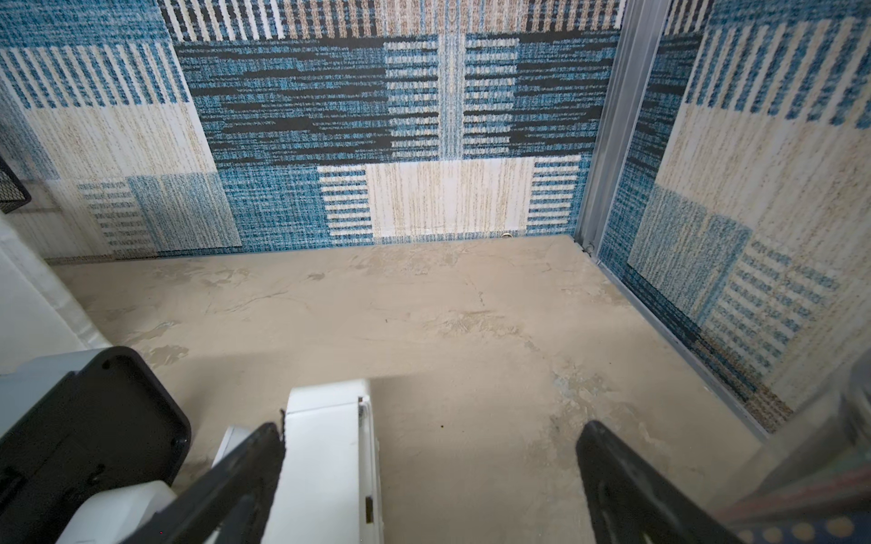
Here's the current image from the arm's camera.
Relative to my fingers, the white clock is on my left.
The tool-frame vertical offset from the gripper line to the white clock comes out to 0.056 m down.
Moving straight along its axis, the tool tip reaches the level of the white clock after 0.037 m.
